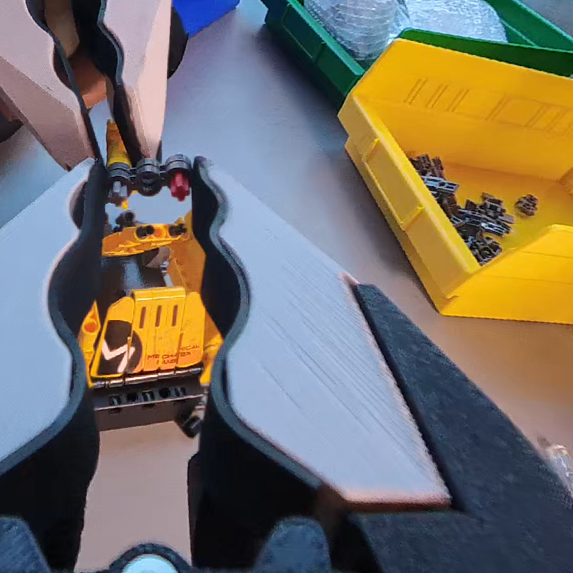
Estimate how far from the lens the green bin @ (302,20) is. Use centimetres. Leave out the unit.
56.7

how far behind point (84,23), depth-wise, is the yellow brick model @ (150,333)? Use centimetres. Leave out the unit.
6.0

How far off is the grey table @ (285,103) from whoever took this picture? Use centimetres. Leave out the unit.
54.4

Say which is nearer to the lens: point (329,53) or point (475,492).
point (475,492)

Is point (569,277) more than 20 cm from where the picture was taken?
yes

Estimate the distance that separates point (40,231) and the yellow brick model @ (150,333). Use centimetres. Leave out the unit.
15.0

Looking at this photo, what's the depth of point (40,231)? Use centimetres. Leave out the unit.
9.8

